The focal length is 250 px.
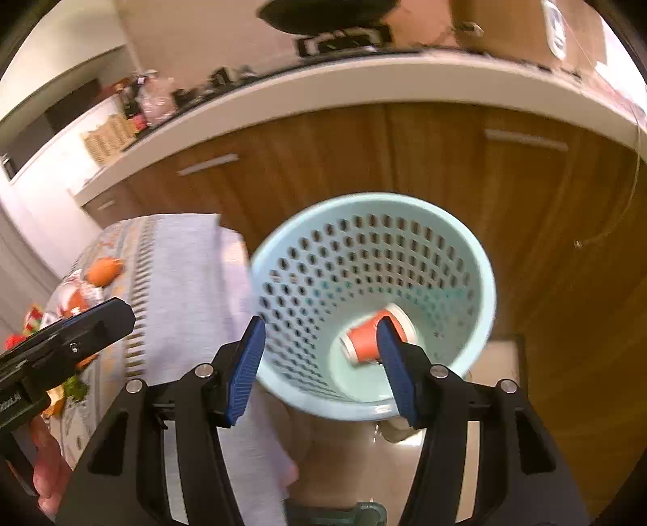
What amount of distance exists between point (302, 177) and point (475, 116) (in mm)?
270

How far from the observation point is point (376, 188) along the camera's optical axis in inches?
14.22

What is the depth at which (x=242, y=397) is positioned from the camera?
0.078 meters

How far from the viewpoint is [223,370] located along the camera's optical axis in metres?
0.079

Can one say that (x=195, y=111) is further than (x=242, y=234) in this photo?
No

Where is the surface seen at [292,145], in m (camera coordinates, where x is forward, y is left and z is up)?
(0.328, 0.043, 0.170)

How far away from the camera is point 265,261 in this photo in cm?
30.4

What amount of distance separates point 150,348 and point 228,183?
1.049 feet

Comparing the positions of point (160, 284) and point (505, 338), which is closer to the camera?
point (160, 284)

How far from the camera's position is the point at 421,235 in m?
0.309

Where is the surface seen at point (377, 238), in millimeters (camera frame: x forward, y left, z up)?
(360, -80, 37)

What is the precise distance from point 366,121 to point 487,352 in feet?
2.642

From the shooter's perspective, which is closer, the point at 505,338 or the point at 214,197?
the point at 214,197

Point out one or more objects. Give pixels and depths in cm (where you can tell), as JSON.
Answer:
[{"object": "orange paper cup", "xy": [366, 338]}, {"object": "light-blue plastic wastebasket", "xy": [481, 283], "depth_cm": 20.2}]

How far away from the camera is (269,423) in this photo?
0.169 m

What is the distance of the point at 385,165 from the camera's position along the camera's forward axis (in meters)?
0.325

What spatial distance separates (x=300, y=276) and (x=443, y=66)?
0.334 metres

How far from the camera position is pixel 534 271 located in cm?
39.7
